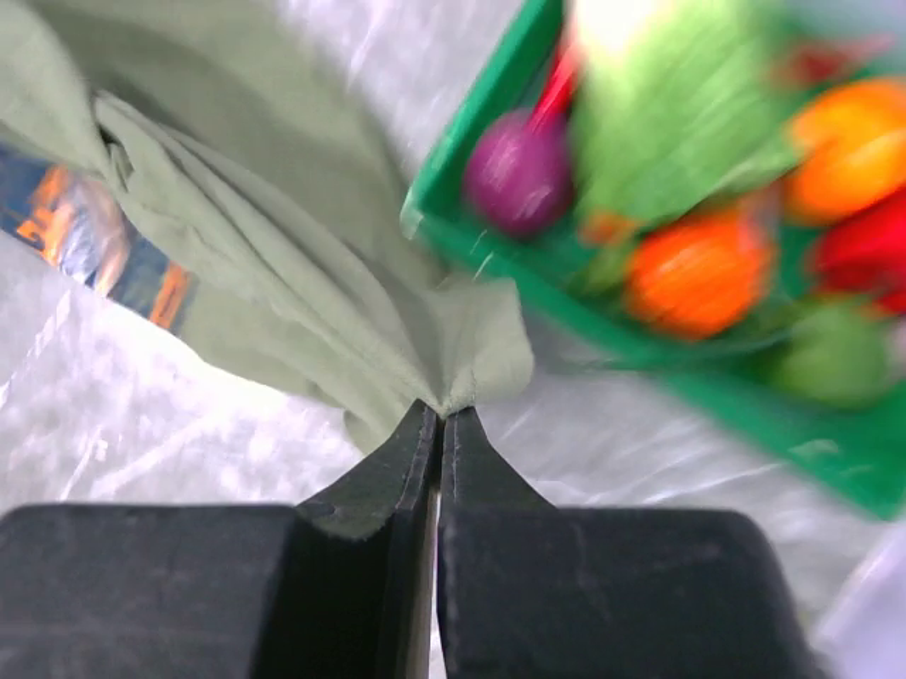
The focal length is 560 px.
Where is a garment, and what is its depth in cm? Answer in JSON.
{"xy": [228, 142], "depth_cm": 38.2}
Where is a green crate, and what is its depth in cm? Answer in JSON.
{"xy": [854, 451], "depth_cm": 37.3}
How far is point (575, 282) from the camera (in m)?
0.385
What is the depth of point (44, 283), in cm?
40.6
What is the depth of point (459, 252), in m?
0.339
